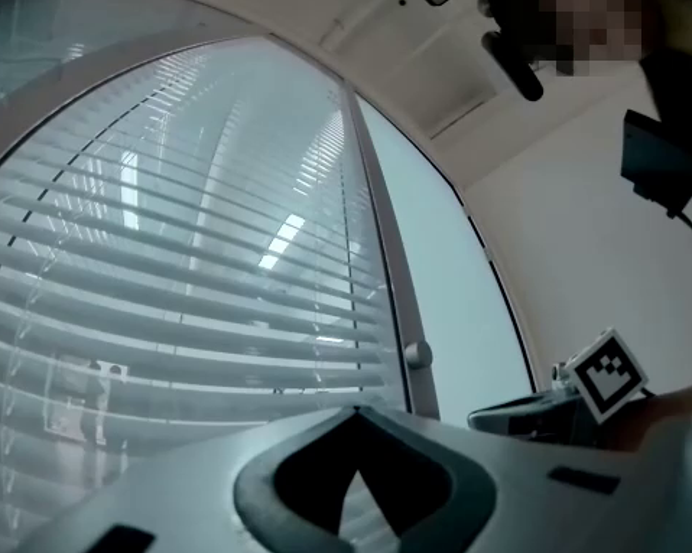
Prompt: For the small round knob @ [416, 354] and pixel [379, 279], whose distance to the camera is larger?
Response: Pixel [379, 279].

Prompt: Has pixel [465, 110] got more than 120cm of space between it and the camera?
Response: Yes.

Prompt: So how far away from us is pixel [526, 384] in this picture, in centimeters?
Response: Approx. 65.1cm.

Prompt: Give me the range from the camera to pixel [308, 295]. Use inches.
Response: Approx. 7.5in.

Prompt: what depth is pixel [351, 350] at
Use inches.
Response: Approx. 7.4in.

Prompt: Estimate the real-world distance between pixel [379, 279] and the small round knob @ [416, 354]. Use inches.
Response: Approx. 3.9in.

